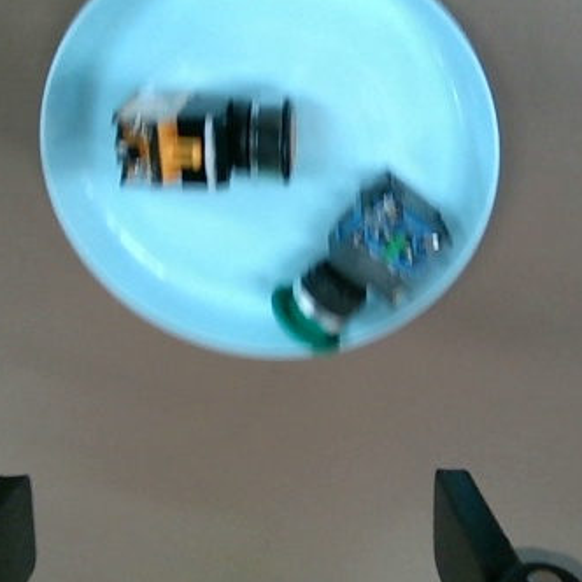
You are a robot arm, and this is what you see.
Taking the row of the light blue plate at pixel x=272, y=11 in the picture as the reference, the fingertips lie below it.
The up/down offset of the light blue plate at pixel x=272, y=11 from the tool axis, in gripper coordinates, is 137 millimetres up.
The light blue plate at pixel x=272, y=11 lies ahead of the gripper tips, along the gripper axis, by 109 millimetres.
